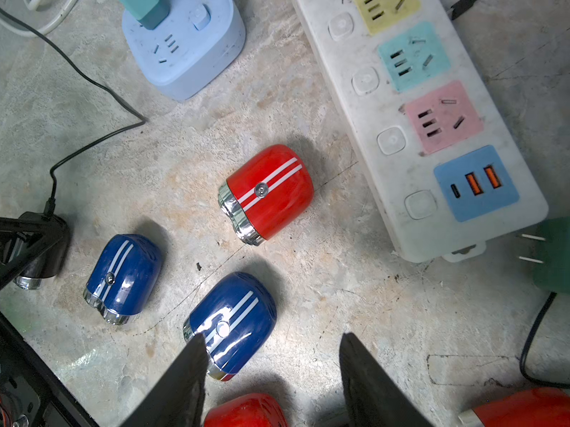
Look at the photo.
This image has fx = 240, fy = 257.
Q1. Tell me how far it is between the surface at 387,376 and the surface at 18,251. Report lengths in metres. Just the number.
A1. 0.316

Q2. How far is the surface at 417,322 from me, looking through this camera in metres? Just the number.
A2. 0.180

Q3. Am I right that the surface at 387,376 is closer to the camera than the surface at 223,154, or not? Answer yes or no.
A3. yes

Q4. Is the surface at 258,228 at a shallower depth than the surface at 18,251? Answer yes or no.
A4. yes

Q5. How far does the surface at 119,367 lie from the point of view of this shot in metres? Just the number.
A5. 0.232

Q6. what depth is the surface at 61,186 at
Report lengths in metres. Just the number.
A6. 0.257

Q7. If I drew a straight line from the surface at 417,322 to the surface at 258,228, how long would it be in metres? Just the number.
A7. 0.130

